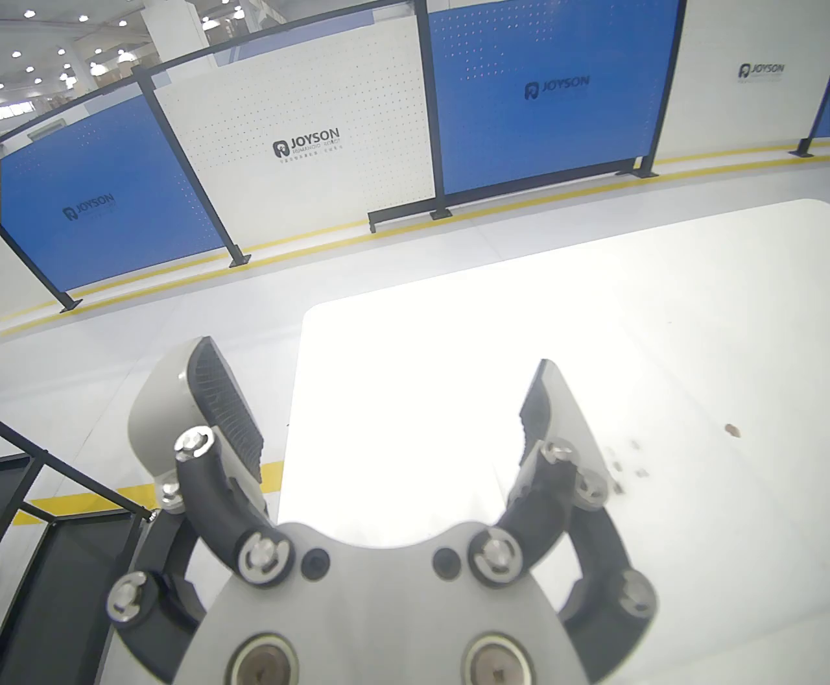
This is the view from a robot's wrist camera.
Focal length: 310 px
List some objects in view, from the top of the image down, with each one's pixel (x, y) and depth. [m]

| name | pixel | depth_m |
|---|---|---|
| blue partition panel | [525, 89] | 1.669 |
| white partition panel | [299, 131] | 1.723 |
| blue partition panel | [104, 194] | 1.797 |

